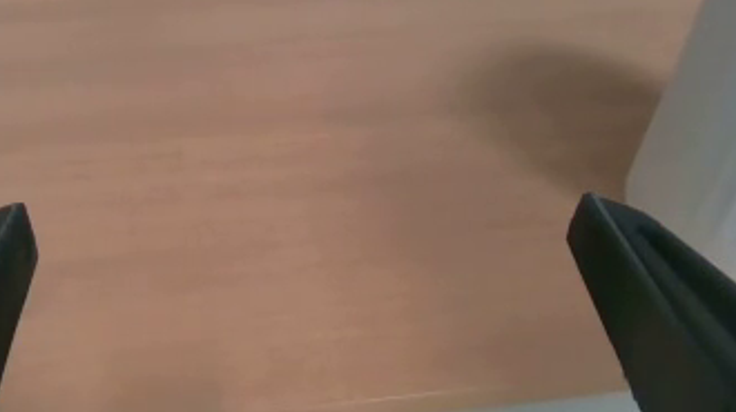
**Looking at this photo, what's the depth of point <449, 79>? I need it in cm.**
51.9

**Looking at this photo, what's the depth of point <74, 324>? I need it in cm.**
32.2

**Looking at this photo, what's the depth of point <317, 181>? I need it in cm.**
41.9

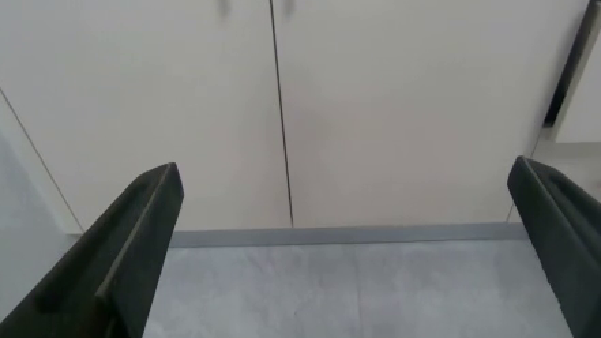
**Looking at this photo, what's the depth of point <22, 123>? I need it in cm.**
75.0

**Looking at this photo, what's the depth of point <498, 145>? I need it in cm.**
78.1

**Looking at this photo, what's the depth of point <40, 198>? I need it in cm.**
85.6

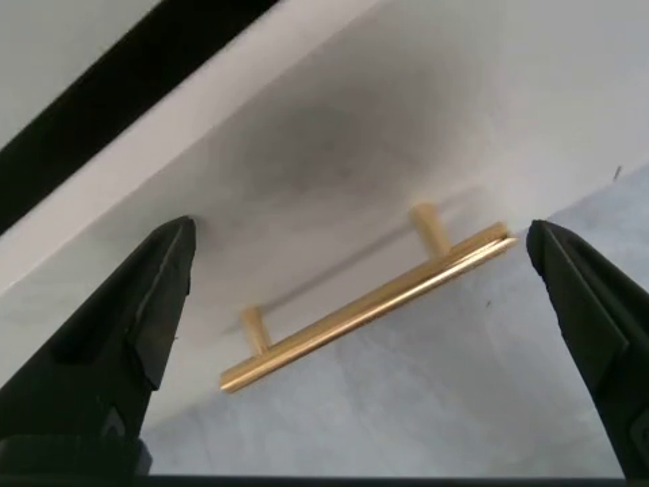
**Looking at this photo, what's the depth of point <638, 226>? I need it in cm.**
50.0

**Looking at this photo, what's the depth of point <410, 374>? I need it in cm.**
54.9

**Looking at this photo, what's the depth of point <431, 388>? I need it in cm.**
53.9

